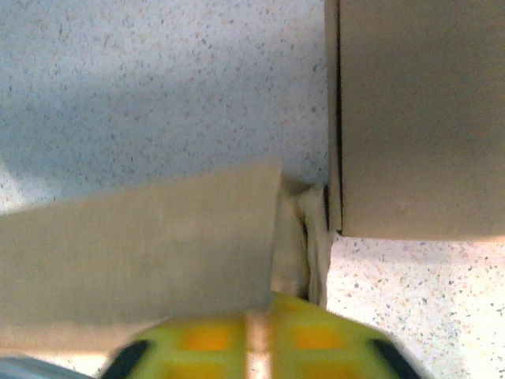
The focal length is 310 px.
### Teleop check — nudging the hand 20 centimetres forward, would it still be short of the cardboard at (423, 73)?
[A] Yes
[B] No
[B]

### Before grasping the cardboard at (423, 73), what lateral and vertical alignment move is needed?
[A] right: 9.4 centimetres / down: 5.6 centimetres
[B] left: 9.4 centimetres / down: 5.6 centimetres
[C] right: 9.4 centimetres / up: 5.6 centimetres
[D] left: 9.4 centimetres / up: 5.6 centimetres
[C]

